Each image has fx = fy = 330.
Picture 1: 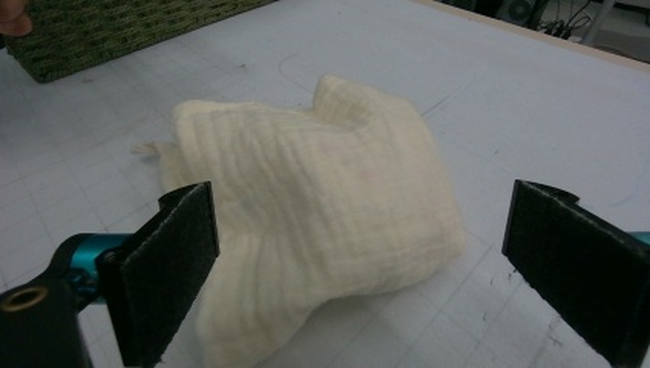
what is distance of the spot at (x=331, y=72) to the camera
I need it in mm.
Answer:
298 millimeters
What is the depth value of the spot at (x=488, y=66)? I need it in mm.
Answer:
303 millimeters
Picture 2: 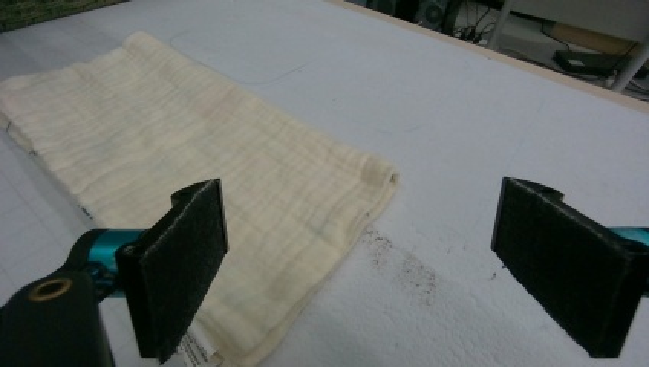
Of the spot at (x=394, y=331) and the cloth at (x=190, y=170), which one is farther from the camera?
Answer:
The cloth at (x=190, y=170)
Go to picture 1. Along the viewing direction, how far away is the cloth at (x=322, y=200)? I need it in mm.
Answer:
138 millimeters
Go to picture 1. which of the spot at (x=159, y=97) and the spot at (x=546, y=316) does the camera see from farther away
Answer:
The spot at (x=159, y=97)
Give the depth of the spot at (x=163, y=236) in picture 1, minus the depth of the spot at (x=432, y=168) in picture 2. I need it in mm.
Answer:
-166 millimeters
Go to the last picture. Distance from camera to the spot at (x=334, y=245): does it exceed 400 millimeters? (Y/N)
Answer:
N
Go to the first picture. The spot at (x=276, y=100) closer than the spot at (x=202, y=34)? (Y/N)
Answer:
Y
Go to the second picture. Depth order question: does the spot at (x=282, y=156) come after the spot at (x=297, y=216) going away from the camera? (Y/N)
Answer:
Y
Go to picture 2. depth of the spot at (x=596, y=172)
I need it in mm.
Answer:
246 millimeters
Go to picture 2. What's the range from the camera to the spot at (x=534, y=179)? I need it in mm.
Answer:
236 millimeters
